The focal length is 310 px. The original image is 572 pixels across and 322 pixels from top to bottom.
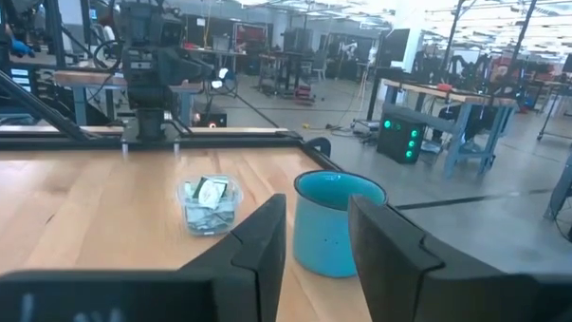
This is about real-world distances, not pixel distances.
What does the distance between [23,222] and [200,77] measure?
327mm

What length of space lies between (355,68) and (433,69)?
5.997 ft

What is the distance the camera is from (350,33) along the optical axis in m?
5.132

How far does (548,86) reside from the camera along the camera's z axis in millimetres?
4383

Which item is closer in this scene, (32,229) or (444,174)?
(32,229)

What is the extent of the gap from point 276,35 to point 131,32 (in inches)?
195.04

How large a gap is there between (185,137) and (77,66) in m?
1.480

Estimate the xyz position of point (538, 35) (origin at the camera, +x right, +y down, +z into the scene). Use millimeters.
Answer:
(3353, -1664, 4064)

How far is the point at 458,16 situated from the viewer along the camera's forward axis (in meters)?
3.590

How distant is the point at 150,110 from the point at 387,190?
2.421 meters

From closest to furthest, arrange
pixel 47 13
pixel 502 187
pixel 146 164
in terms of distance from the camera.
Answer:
pixel 146 164 → pixel 47 13 → pixel 502 187

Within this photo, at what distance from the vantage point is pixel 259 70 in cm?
527.5

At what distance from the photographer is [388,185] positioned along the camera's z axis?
2842 millimetres

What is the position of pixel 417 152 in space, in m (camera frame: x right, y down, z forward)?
(1.517, -0.099, 3.546)

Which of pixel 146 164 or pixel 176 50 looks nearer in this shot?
pixel 176 50

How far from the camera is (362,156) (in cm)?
361.1

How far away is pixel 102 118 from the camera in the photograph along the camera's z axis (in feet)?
6.443

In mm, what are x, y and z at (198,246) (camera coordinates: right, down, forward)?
(-110, 107, 387)

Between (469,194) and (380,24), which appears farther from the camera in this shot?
(380,24)

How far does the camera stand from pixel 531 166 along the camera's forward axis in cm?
383.4

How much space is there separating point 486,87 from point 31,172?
12.799 feet

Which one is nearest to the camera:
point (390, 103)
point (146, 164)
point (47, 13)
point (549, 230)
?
point (146, 164)

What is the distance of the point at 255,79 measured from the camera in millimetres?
5372
